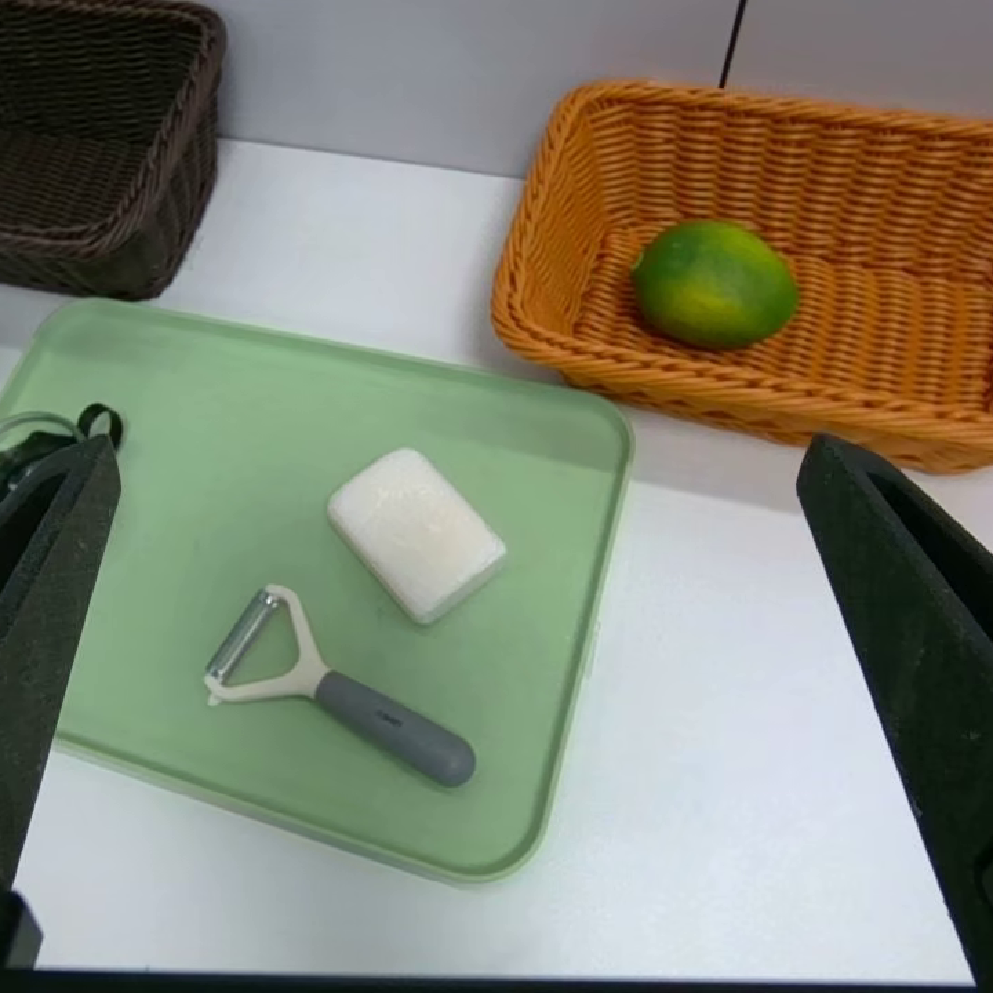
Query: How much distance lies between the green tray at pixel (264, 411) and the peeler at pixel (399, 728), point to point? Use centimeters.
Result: 21.4 centimeters
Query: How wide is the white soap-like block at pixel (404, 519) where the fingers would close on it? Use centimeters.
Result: 6.1 centimeters
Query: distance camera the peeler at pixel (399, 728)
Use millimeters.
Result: 424 millimeters
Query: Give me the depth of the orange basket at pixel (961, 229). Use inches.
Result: 19.4 inches
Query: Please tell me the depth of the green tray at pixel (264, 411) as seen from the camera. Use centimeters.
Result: 54.1 centimeters
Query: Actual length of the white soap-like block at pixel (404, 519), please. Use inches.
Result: 3.5 inches
